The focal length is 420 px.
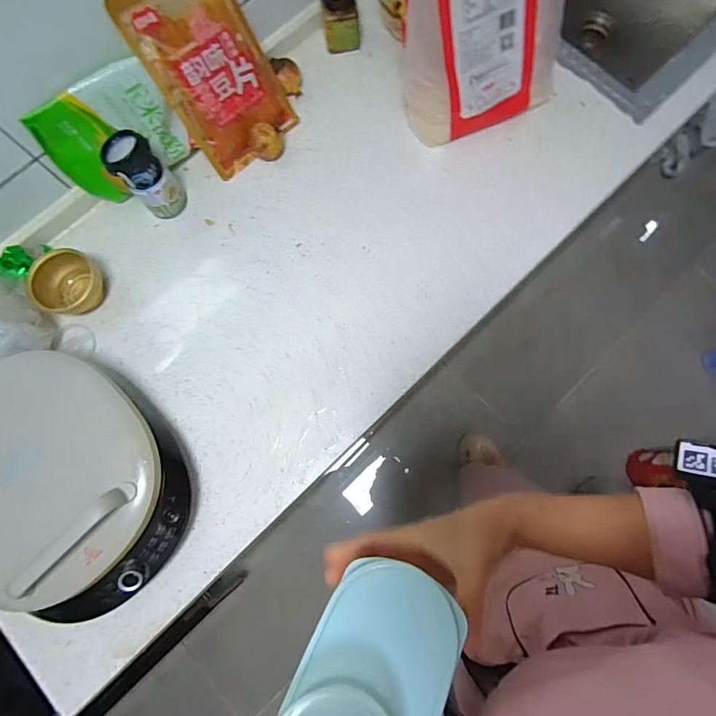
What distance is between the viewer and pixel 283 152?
0.745 metres

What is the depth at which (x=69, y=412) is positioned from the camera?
547 mm

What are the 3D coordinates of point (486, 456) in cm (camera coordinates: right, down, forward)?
(39.9, 30.5, 128.4)

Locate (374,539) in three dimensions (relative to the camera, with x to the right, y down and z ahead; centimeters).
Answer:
(1.6, 16.0, 36.9)

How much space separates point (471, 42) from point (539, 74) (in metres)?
0.157

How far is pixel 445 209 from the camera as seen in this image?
70.0 centimetres

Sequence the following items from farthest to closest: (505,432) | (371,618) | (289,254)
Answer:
(505,432) > (289,254) > (371,618)

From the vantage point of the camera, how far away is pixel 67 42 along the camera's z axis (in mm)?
637

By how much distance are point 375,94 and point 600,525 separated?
0.746m

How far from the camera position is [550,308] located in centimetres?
147.4

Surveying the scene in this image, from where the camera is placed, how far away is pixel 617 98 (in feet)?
2.415

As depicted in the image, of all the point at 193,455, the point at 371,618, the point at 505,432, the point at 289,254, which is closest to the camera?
the point at 371,618

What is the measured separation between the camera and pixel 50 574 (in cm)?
51.0

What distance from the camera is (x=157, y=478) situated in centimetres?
56.4

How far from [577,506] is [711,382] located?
1512 millimetres

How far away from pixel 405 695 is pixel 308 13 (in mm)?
986

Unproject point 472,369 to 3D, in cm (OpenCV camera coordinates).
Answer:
(39.3, 4.2, 142.4)

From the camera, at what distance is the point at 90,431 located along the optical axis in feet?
1.776

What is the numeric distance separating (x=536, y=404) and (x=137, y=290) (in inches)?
46.66

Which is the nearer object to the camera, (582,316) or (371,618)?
(371,618)

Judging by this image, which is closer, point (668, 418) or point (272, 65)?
point (272, 65)

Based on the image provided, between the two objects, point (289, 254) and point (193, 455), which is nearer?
point (193, 455)

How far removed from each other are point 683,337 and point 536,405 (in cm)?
60.4
